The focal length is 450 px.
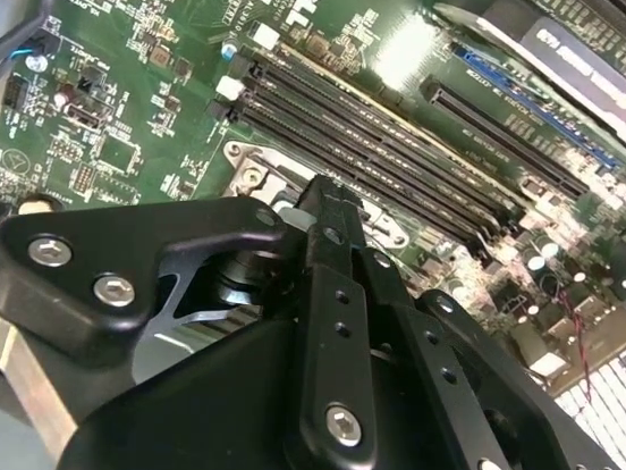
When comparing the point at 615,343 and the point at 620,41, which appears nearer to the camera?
the point at 620,41

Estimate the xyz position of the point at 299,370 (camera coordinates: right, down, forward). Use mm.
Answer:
(-2, 21, 71)

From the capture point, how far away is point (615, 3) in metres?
0.17

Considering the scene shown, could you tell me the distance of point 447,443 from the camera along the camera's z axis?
69 mm

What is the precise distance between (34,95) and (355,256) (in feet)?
0.53

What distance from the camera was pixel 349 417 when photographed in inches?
2.57

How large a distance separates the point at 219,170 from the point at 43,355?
0.15m

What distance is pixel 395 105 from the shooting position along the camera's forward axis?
0.636 ft

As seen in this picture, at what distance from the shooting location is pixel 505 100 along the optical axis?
0.637ft

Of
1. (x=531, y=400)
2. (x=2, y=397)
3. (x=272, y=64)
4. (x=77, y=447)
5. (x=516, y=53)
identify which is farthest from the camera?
(x=272, y=64)

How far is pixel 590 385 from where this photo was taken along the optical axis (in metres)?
0.23

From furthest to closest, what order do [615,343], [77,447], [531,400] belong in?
[615,343] > [531,400] > [77,447]

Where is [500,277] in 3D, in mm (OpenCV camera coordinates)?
(102, 23, 247)

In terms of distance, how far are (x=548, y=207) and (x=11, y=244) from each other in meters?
0.23

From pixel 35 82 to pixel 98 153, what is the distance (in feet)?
0.12

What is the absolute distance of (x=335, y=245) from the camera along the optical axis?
11.6 centimetres

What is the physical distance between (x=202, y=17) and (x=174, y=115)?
0.04 meters

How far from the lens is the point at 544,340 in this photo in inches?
9.75

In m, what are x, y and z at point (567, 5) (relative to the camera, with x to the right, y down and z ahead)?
(0.097, -0.088, 0.172)

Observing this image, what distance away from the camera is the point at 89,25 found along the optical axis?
0.17 metres

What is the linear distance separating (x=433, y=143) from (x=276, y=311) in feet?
0.40

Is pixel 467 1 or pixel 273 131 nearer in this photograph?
pixel 467 1

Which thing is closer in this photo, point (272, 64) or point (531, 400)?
point (531, 400)
